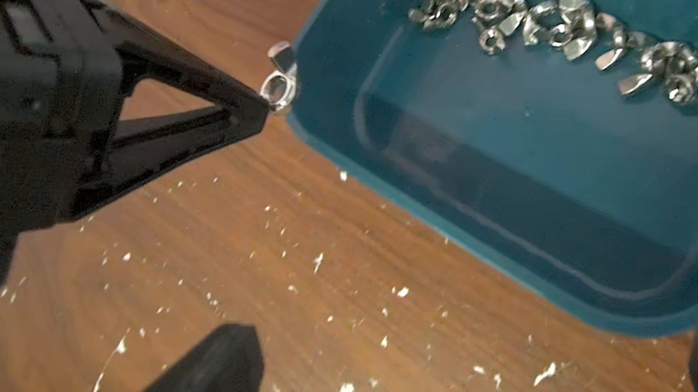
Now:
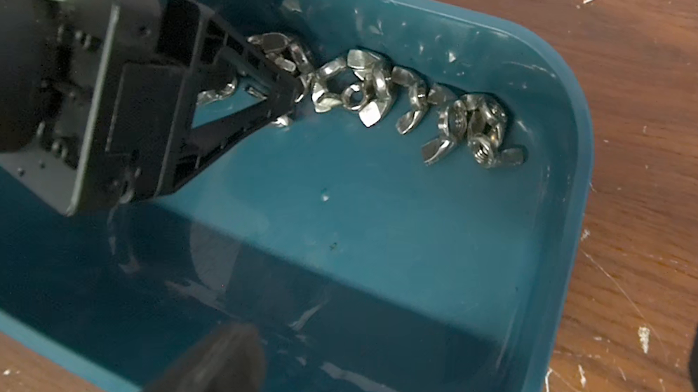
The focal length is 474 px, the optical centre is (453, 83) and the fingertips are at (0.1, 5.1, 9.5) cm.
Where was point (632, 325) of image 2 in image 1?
out of view
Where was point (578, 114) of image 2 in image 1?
out of view
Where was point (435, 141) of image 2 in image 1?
[635, 77]
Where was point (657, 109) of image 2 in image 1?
out of view
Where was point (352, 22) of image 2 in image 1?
out of view
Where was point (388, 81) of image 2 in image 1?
[594, 23]
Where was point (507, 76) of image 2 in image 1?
out of view
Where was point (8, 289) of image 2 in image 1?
[310, 121]
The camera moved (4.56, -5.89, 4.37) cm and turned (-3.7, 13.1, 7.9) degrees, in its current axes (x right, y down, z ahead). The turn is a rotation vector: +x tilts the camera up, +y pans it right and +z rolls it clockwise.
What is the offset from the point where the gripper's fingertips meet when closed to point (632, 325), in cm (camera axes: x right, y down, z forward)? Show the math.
Same point in image 1: out of view, so can't triangulate
Depth ~ 20.9 cm
Right of the camera ~ 7.8 cm
Down from the camera ~ 9.9 cm
Offset = (right, down, depth) - fingertips = (7.8, 9.9, 20.9) - (0.1, 5.1, 9.5) = (7.7, 4.8, 11.4) cm
Between the fingers? no
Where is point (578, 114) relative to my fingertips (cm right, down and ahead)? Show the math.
Same point in image 1: out of view, so can't triangulate
Depth ~ 17.6 cm
Right of the camera = (x - centre x) * depth / focal length = (578 - 453) * 17.6 / 474 = 4.6 cm
Down from the camera = (y - centre y) * depth / focal length = (114 - 83) * 17.6 / 474 = 1.2 cm
Offset = (right, down, depth) - fingertips = (4.6, 1.2, 17.6) - (0.1, 5.1, 9.5) = (4.5, -3.9, 8.1) cm
Between the fingers? no
